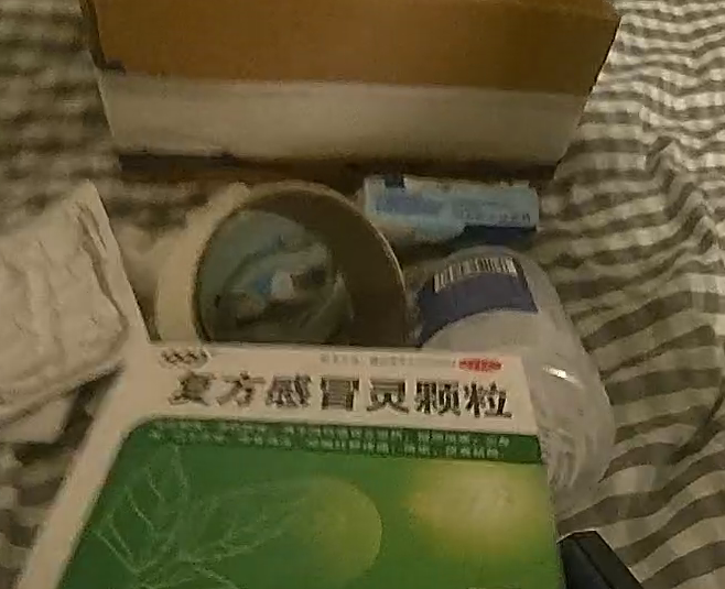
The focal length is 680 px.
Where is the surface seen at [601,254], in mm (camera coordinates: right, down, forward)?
(116, -20, 314)

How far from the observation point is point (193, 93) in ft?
0.85

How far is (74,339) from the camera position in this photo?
8.49 inches

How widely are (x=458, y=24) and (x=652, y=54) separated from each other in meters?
0.26

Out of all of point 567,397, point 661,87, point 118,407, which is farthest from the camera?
point 661,87

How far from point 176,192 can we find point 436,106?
0.13 metres

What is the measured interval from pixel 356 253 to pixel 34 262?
0.12m

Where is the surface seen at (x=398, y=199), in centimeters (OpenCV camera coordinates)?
(1.4, -3.7, 26.4)

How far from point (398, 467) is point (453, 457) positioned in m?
0.01

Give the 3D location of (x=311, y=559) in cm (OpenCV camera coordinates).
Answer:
(-0.7, 4.1, 9.9)

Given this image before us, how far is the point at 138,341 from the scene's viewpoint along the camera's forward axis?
8.46 inches

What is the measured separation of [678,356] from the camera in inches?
10.11

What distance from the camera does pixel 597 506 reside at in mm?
197

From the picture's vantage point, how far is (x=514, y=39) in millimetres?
255

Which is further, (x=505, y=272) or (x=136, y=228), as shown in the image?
(x=136, y=228)

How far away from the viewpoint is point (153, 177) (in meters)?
0.31

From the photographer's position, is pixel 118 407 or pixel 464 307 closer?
pixel 118 407

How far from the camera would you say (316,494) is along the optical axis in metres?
0.11

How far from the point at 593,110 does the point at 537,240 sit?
0.11 meters

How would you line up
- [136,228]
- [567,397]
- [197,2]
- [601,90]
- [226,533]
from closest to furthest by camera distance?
[226,533] → [567,397] → [197,2] → [136,228] → [601,90]

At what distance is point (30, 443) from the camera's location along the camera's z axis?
0.20 meters

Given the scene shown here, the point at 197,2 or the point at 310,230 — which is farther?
the point at 310,230

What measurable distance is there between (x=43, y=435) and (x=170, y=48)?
15.0 centimetres
